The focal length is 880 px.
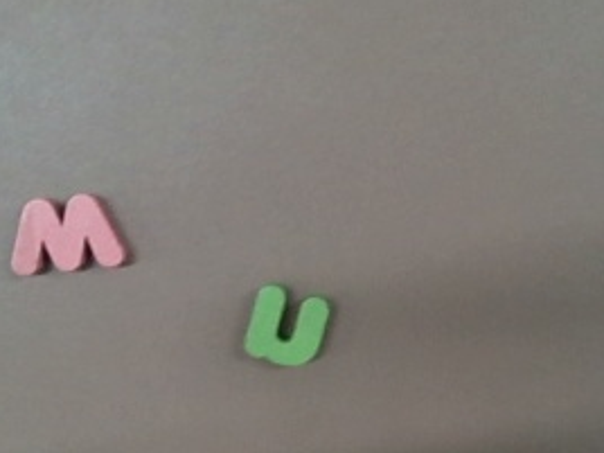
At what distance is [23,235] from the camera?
0.909 feet

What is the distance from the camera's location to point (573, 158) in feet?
0.938

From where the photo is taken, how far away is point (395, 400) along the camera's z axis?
290 mm

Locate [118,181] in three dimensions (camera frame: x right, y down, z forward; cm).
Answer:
(-6.0, -1.4, 28.5)

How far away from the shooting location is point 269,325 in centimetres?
28.0

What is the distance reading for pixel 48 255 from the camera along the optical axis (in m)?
0.285

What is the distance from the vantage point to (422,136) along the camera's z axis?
285 millimetres

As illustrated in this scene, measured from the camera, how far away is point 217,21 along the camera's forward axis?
282mm

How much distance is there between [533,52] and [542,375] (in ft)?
0.344

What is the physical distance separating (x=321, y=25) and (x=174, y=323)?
10.7cm

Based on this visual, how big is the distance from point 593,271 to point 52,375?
0.183 m

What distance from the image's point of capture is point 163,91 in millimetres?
283

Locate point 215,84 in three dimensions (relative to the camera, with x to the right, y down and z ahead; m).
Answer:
(-0.028, -0.045, 0.283)

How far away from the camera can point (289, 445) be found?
0.290 meters

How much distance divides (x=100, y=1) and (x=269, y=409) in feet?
0.467

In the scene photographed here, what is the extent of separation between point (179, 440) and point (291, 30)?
139 mm

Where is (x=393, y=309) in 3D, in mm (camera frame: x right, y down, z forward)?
(30, 28, 288)

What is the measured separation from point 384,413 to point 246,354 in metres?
0.050
